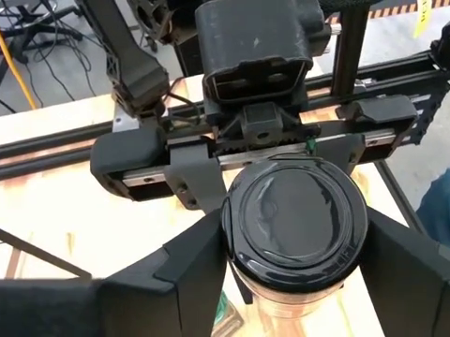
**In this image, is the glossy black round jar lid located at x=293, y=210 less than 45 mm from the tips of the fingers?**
yes

